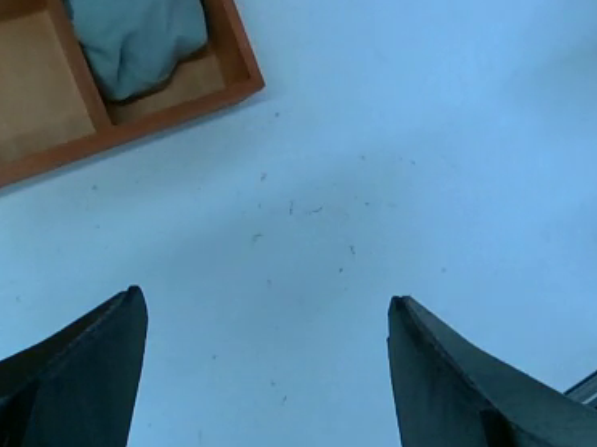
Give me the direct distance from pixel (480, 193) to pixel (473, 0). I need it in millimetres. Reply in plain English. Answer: The estimated distance from pixel (473, 0) to pixel (480, 193) is 144 millimetres.
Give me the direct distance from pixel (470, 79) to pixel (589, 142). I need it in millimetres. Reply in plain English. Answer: The estimated distance from pixel (589, 142) to pixel (470, 79) is 124 millimetres.
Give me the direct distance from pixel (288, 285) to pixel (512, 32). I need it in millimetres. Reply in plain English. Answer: The estimated distance from pixel (512, 32) to pixel (288, 285) is 262 millimetres.
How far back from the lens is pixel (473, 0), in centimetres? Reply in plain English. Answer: The distance between the lens and pixel (473, 0) is 47.1 centimetres.
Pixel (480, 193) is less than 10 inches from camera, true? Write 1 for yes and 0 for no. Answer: 0
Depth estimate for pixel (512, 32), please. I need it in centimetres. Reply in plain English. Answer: Pixel (512, 32) has a depth from the camera of 48.4 centimetres.
